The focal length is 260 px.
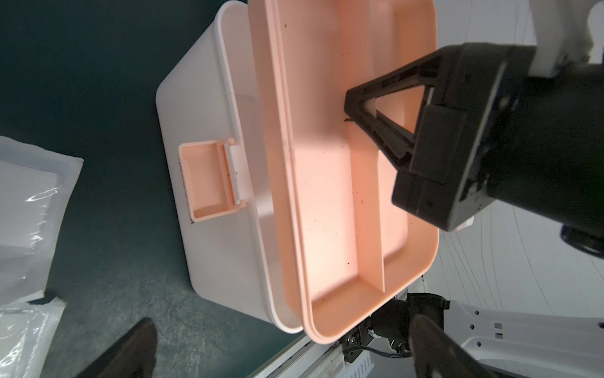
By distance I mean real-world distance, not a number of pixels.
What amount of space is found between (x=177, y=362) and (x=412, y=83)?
28.0 centimetres

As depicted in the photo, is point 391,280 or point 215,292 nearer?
point 215,292

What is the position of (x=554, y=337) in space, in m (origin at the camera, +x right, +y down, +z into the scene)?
(0.289, 0.160, 0.319)

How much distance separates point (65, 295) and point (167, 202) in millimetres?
97

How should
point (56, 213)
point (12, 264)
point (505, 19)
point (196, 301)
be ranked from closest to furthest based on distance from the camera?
point (12, 264) → point (56, 213) → point (196, 301) → point (505, 19)

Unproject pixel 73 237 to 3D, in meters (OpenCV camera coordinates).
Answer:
(-0.173, 0.034, 0.182)

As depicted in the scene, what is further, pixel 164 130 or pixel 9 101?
pixel 164 130

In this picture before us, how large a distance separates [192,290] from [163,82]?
7.21 inches

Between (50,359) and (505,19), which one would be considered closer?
(50,359)

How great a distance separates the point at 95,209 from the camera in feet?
0.639

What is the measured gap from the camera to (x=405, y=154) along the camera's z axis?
15.7cm

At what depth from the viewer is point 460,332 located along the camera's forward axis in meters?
0.377

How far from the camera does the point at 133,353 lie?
0.252 feet

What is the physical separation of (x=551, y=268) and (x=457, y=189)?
633mm

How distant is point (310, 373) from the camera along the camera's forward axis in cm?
34.9

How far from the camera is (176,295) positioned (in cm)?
23.2

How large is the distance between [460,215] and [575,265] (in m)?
0.624

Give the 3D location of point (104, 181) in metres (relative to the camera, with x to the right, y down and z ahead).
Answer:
(-0.163, -0.005, 0.202)

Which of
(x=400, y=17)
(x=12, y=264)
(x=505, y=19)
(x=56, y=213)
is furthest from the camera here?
(x=505, y=19)

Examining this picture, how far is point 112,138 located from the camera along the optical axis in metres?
0.210

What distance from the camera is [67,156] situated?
18.4 cm

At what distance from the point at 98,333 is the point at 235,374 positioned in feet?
0.469

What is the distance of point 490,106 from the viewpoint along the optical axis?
117mm
